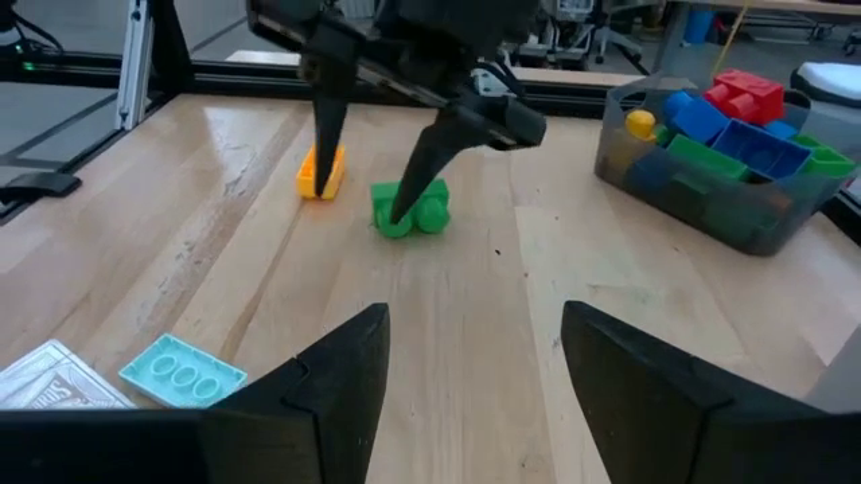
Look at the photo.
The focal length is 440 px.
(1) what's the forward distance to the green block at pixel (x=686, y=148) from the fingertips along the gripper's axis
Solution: 28.7cm
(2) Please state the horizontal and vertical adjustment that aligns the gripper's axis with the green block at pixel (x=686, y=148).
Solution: 21.1cm to the right and 0.2cm up
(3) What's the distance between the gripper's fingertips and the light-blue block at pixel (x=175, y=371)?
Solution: 21.0cm
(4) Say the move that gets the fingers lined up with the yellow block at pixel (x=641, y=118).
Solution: 18.9cm to the right and 2.3cm up
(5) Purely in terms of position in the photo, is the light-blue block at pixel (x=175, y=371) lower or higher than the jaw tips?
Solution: lower
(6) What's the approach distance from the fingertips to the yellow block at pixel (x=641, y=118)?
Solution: 33.6cm
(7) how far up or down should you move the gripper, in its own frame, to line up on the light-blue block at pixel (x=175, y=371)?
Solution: 9.6cm down
